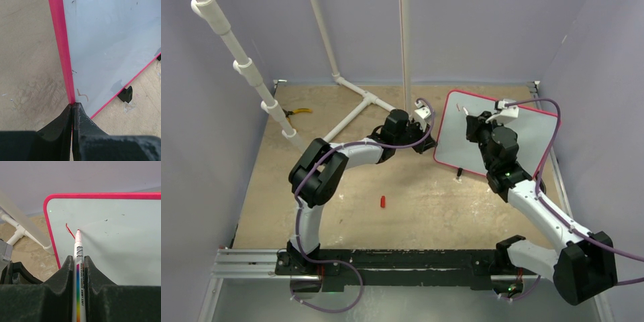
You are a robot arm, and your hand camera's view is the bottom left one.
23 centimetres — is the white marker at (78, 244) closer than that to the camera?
Yes

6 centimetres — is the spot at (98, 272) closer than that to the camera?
No

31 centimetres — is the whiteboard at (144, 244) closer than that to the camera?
Yes

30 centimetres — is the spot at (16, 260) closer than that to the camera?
No

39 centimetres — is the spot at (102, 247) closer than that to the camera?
Yes

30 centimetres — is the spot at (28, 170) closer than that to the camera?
No

